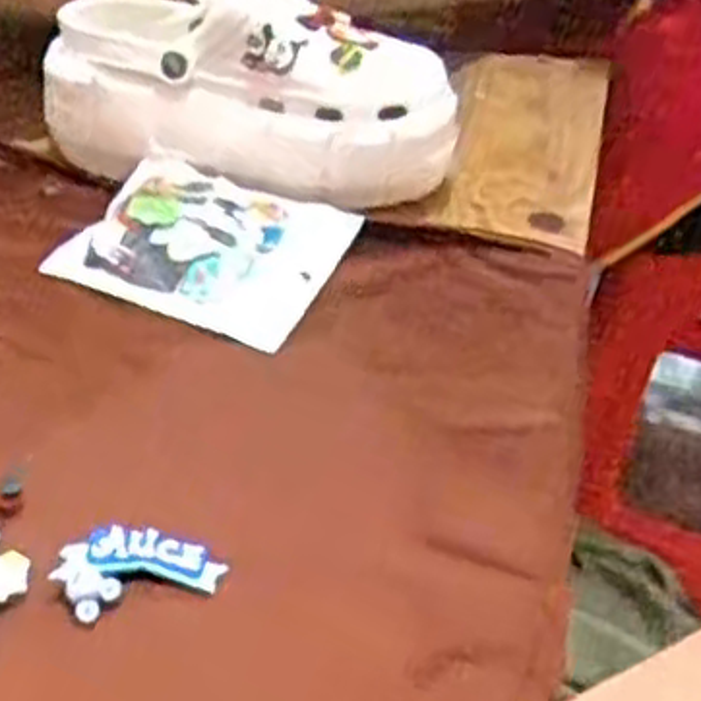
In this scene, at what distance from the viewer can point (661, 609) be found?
1.078 metres

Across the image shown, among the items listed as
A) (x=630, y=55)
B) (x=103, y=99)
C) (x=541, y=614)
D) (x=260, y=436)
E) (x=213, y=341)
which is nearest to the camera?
(x=541, y=614)

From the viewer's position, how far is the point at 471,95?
0.836 metres

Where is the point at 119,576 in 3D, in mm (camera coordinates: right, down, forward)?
(-90, 88, 463)

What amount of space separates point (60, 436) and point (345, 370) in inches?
5.62

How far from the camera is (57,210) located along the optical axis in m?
0.696

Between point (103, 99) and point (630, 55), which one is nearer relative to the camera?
point (103, 99)

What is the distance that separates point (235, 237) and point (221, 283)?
31 millimetres

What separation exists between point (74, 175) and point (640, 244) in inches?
18.60

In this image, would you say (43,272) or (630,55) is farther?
(630,55)

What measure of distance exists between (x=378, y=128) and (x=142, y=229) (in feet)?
0.484

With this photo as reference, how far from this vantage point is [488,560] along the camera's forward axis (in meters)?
0.497

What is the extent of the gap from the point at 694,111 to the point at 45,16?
502mm

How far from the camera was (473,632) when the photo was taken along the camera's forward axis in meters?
0.471

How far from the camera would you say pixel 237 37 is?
65.5cm

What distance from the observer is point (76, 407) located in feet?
1.792

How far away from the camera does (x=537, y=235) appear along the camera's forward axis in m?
0.683

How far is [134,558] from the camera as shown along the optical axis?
0.468 metres

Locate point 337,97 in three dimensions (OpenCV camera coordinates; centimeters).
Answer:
(-0.7, -14.4, 66.6)

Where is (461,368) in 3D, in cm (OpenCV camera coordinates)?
(5.3, 0.8, 58.8)

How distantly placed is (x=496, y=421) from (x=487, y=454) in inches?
0.94

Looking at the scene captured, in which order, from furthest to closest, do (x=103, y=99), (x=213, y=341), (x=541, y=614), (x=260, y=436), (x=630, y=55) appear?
1. (x=630, y=55)
2. (x=103, y=99)
3. (x=213, y=341)
4. (x=260, y=436)
5. (x=541, y=614)
